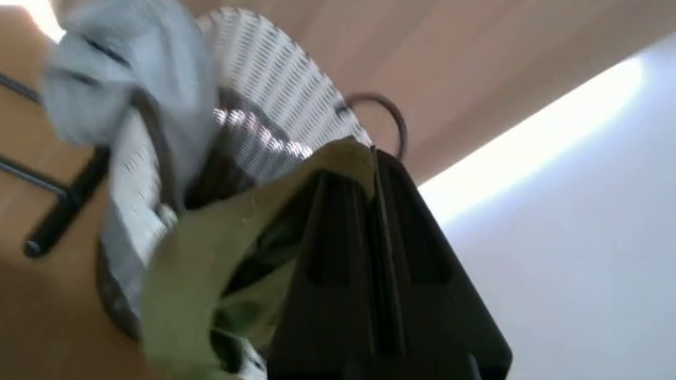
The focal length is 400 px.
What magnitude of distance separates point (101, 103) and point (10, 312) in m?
0.435

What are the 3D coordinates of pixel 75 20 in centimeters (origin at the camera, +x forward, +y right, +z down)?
(35.2, -23.7, -15.4)

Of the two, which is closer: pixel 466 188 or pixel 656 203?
pixel 656 203

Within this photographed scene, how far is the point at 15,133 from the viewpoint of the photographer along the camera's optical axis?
27.55 inches

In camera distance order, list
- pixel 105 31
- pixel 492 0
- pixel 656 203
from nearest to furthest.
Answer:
pixel 105 31
pixel 656 203
pixel 492 0

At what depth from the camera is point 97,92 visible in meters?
0.398

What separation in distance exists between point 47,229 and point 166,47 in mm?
461

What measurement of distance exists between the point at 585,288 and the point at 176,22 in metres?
0.696

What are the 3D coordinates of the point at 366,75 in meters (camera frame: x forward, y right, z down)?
(0.956, 0.069, -0.273)

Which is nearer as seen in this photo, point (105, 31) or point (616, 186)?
point (105, 31)

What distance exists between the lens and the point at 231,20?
58.8 centimetres

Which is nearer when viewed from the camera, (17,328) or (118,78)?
(118,78)

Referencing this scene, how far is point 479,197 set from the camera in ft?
2.808

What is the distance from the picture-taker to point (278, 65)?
0.619 m

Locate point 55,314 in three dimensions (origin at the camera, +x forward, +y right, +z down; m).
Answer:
(0.642, -0.456, 0.201)

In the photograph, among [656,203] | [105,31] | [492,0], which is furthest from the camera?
[492,0]

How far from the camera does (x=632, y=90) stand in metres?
0.672

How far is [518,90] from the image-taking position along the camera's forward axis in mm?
810

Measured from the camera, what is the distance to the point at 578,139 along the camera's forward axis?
718mm

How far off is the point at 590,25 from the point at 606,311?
1.599 ft

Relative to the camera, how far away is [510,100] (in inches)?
32.49

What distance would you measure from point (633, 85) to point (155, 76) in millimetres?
738

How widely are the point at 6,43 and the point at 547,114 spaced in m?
1.061
